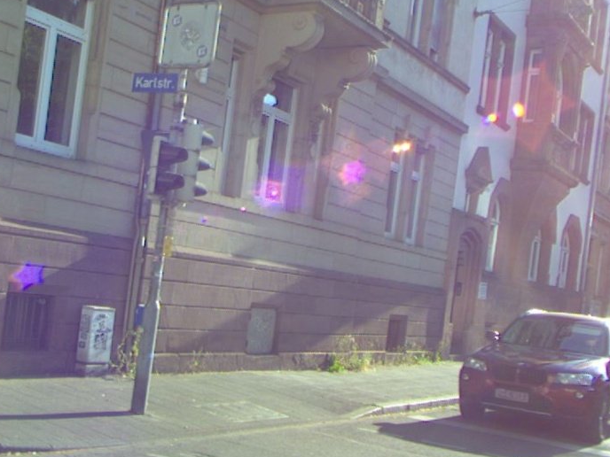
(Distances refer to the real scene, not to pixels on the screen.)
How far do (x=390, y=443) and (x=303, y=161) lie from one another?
6263mm

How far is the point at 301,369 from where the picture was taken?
1524 centimetres

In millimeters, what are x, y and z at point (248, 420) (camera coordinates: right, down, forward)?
(-635, 2065, 9789)

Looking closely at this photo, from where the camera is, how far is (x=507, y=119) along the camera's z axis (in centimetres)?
2512

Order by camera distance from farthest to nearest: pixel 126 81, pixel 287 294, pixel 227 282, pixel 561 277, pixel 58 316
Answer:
pixel 561 277 > pixel 287 294 > pixel 227 282 > pixel 126 81 > pixel 58 316

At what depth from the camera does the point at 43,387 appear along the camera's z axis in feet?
29.6

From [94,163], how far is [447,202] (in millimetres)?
12581

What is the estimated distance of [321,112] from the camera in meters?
15.1

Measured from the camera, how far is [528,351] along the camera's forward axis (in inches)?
521

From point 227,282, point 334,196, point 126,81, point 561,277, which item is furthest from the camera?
point 561,277

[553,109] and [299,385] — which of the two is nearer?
[299,385]

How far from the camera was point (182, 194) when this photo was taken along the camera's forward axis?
30.2 feet

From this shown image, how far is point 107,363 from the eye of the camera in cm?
1063

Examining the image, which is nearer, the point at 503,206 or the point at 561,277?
the point at 503,206

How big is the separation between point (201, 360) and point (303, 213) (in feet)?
12.0

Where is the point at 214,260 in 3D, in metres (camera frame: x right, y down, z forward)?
(-1.34, 0.45, 12.73)

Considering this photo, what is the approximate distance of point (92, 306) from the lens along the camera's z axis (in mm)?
10342

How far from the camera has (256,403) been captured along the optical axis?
1102 cm

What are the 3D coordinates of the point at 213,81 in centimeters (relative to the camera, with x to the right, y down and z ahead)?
(-132, -201, 1252)

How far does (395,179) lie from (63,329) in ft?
44.5

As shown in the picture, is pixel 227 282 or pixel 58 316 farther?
pixel 227 282

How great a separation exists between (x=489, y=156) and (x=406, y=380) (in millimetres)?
8778

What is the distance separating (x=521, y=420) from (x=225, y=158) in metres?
5.88
